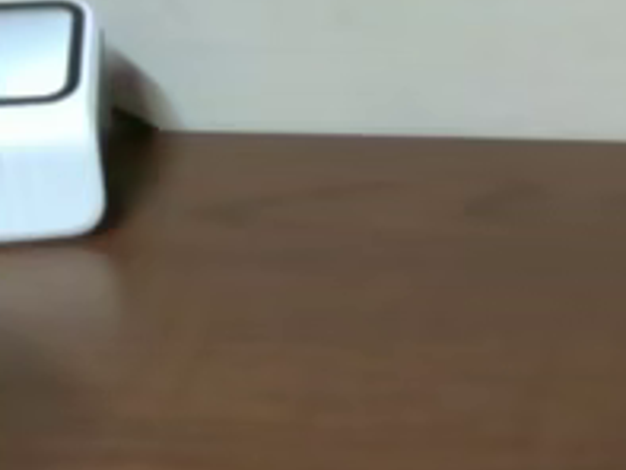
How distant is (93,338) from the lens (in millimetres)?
437

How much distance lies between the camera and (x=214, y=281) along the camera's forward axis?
47.0cm

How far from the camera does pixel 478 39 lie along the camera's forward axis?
1.846 ft

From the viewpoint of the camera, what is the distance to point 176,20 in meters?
0.587

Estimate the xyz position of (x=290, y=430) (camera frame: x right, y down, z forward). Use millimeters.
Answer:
(-7, 71, 375)

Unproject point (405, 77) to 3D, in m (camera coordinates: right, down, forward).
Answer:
(0.053, -0.088, 0.581)

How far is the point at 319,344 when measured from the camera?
42.1cm

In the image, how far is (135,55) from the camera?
601 mm

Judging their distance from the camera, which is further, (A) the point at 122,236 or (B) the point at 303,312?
(A) the point at 122,236

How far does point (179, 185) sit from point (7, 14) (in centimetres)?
11.7

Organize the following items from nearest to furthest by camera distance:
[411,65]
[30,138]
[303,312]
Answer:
[303,312]
[30,138]
[411,65]

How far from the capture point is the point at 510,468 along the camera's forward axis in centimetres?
34.8

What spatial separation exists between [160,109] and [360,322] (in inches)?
9.29

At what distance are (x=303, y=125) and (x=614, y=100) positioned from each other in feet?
0.584

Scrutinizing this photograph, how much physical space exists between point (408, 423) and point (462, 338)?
59 mm

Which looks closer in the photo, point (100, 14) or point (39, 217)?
point (39, 217)

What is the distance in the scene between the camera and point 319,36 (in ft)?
1.894

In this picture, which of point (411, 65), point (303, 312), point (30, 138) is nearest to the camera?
point (303, 312)

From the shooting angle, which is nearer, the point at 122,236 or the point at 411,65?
the point at 122,236

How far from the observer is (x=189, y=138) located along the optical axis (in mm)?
614

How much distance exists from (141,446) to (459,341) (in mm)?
131

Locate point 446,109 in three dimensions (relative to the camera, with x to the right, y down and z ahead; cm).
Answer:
(7.7, -7.1, 58.5)

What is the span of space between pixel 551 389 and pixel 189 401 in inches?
5.40
